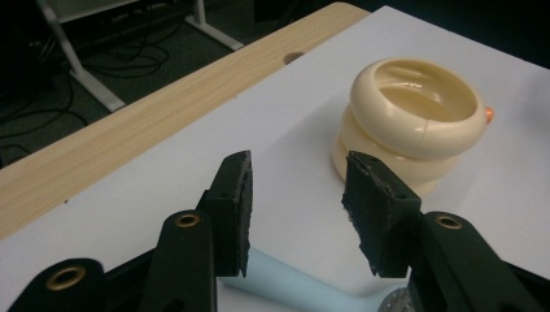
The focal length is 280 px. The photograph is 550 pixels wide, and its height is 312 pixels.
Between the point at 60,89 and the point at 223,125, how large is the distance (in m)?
1.42

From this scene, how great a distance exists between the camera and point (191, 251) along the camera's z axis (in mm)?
59

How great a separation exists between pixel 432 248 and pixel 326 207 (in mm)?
197

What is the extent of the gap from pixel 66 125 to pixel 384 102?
4.552 ft

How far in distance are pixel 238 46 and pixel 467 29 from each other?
1319 mm

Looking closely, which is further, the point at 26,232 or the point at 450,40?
the point at 450,40

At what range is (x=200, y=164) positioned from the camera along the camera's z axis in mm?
276

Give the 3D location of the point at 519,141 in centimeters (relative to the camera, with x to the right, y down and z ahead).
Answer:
(29.3, -1.8, 33.5)

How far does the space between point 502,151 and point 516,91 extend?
0.14 m

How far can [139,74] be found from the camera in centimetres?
143.4

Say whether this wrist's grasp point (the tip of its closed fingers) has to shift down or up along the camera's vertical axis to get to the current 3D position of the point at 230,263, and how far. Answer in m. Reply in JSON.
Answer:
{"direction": "down", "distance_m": 0.022}

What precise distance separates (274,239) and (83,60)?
168.5 centimetres

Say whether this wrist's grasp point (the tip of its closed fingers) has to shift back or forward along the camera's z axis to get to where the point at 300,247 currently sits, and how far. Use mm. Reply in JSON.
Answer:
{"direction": "forward", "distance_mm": 117}

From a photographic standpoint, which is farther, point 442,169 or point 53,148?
point 53,148

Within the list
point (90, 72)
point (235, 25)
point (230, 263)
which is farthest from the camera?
point (235, 25)

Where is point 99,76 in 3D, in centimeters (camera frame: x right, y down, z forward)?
(-88.0, -40.0, 140.0)

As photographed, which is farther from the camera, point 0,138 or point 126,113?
point 0,138

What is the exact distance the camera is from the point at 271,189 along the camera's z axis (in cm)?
26.5

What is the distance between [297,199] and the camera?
0.26 metres

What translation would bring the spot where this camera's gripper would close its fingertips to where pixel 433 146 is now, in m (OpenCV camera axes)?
(0.101, -0.014, 0.081)

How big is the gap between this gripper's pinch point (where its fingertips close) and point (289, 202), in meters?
0.15

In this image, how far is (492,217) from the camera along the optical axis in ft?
0.87

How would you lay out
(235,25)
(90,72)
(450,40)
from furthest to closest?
1. (235,25)
2. (90,72)
3. (450,40)

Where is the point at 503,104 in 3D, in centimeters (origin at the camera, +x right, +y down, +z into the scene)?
(31.0, -7.0, 37.9)

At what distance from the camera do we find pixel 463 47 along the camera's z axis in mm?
471

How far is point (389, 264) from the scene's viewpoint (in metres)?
0.08

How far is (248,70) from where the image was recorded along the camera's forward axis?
415 millimetres
